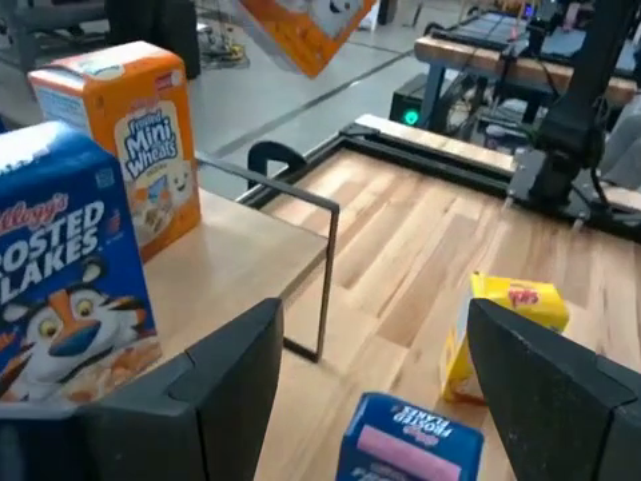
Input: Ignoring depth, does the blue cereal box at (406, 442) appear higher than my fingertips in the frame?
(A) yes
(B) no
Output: B
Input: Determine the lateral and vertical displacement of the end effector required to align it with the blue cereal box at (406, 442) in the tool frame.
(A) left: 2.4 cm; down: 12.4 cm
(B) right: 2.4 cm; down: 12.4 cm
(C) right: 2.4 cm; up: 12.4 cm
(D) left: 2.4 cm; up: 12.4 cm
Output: B
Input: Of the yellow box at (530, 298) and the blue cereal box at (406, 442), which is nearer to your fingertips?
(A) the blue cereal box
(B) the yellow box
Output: A
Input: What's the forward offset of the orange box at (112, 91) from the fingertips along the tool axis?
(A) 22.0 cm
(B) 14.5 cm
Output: B
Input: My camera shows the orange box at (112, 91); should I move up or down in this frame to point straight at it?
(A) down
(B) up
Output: B
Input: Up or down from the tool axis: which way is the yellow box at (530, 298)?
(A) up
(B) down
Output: B
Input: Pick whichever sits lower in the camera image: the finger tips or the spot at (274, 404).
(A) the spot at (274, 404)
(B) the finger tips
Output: A
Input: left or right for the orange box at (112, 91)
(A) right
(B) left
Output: B
